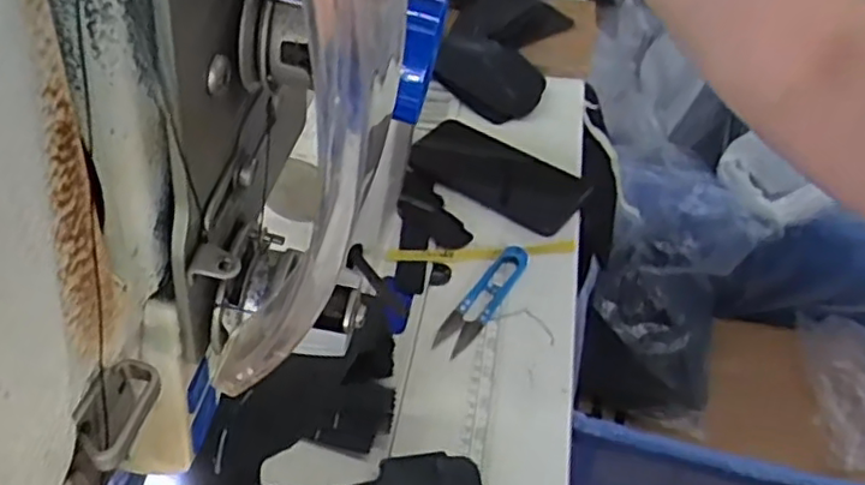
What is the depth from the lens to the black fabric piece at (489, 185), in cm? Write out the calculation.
Opposite edges: (419, 139), (574, 214)
Actual size across the line of sight ≈ 15.5 cm
Apparent size = sqrt((574 - 419)^2 + (214 - 139)^2) = 172 px
Focal length ≈ 730 px
Depth = focal length * actual size / apparent size = 730 * 15.5 / 172 = 65.8 cm
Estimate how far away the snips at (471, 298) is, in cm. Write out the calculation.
Opposite edges: (518, 246), (433, 348)
Actual size across the line of sight ≈ 10.1 cm
Apparent size = sqrt((518 - 433)^2 + (348 - 246)^2) = 133 px
Depth = focal length * actual size / apparent size = 730 * 10.1 / 133 = 55.4 cm
